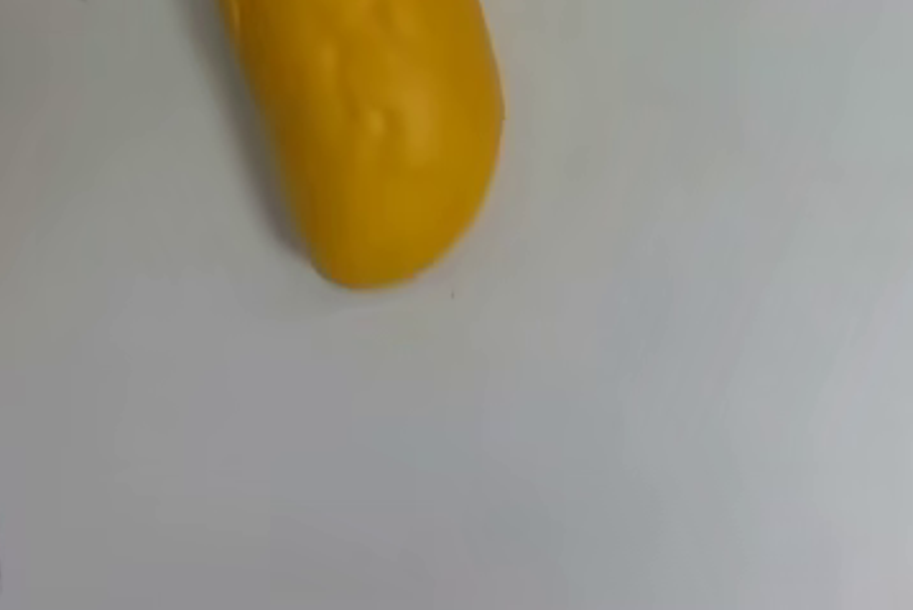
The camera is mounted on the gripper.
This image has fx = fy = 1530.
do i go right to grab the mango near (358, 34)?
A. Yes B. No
B
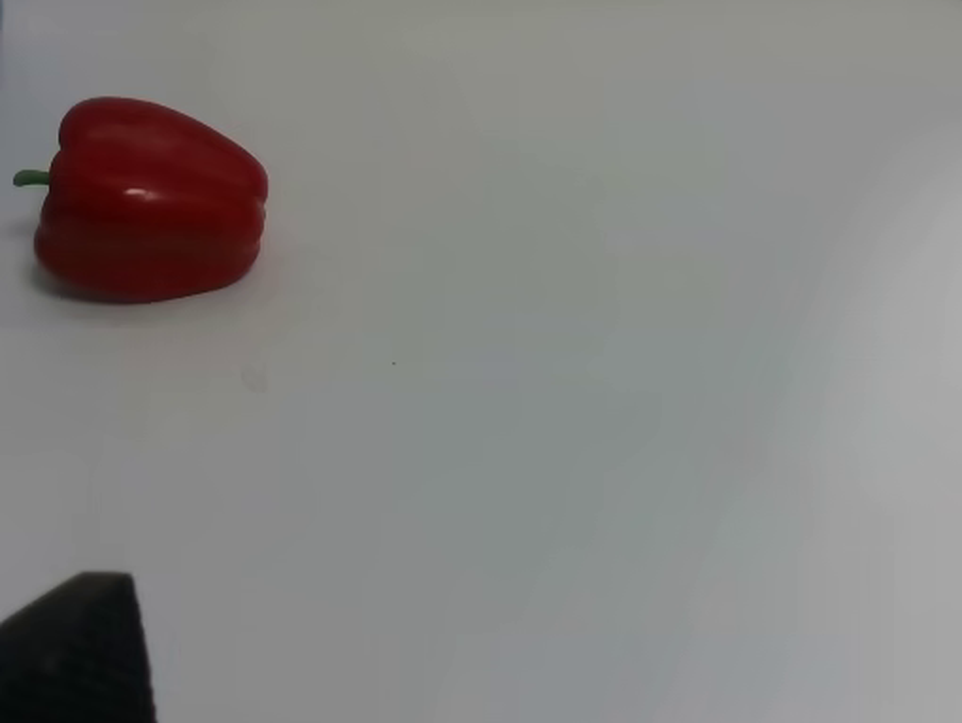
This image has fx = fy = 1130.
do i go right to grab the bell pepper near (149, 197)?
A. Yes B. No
B
